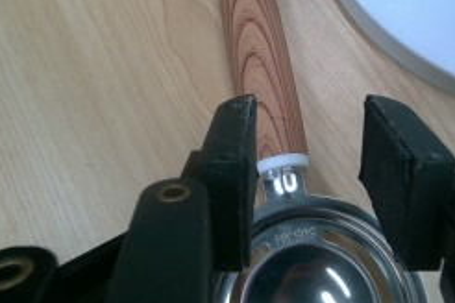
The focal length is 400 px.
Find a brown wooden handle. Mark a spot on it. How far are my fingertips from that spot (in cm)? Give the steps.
Where the fingertips would meet: pixel (319, 139), depth: about 11.2 cm
Brown wooden handle: pixel (259, 61), depth: about 14.5 cm
Ahead = object depth - fingertip depth = 14.5 - 11.2 = 3.3 cm
Right of the fingertips: about -1.9 cm
Down from the fingertips: about -2.6 cm
Straight-line distance = sqrt(ahead^2 + right^2 + down^2) = sqrt(3.3^2 + (-1.9)^2 + (-2.6)^2) = 4.6 cm
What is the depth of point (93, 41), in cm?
17.6
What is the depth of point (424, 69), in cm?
15.4
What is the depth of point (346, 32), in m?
0.17
